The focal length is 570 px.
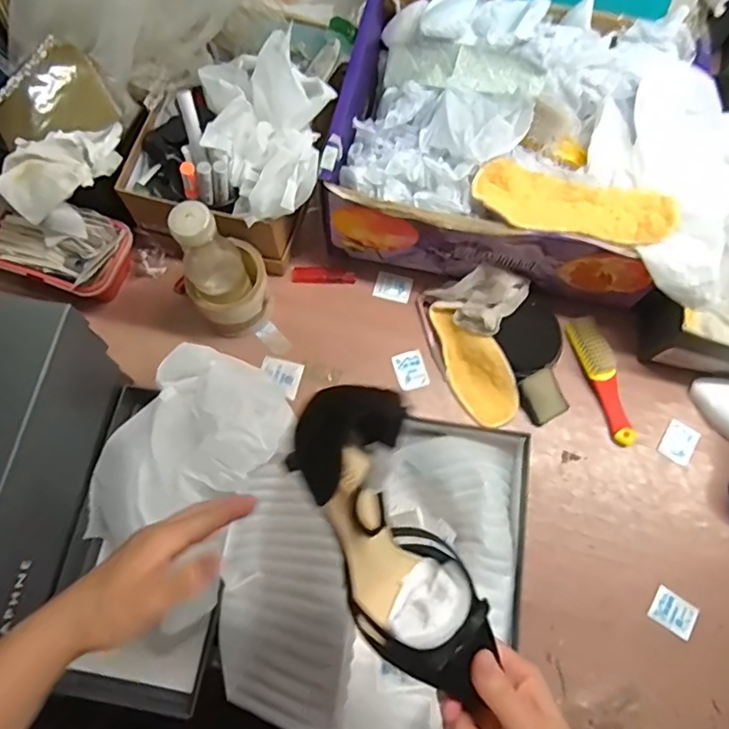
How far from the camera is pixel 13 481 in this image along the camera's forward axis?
0.455 metres

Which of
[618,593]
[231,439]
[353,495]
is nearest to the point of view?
[353,495]

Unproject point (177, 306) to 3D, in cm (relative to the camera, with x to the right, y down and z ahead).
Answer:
(-23.5, -7.3, 70.8)

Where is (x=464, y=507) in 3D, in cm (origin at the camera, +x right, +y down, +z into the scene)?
(9.9, 14.2, 56.3)

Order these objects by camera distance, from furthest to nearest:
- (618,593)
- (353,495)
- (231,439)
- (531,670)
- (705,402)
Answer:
(705,402) → (618,593) → (231,439) → (531,670) → (353,495)

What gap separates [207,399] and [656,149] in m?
0.521

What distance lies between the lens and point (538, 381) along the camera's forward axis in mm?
651

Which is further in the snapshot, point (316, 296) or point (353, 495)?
point (316, 296)

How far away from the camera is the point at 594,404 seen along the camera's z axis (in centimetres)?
66.8

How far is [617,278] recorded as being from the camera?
0.630m

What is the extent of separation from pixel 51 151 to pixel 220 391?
32.1cm

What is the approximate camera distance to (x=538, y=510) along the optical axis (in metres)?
0.629

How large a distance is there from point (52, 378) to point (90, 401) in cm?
6.9

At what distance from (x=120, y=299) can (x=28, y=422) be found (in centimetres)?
28.9

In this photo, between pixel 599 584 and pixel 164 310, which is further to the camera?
pixel 164 310

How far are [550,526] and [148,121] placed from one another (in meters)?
0.648

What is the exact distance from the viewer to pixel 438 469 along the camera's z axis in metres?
0.570

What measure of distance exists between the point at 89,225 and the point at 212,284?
163mm

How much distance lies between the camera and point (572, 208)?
587mm

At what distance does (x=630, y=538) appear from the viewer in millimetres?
623

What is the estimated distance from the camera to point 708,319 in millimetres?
695

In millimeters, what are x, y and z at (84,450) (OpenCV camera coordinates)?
(-274, 84, 555)

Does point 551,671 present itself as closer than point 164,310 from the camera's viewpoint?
Yes
